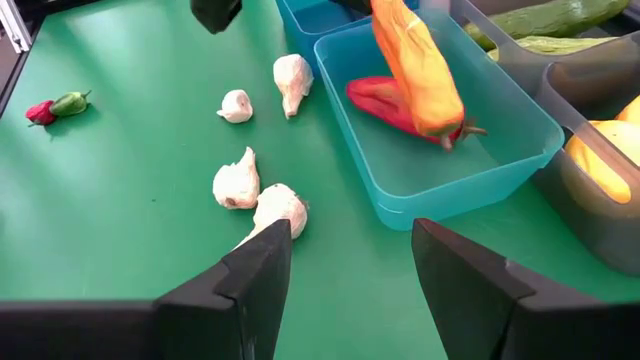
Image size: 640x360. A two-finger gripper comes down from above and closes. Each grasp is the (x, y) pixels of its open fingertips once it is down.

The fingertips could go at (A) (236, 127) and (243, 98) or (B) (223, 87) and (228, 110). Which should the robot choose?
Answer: A

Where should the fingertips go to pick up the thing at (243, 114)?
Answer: [[224, 126], [252, 99]]

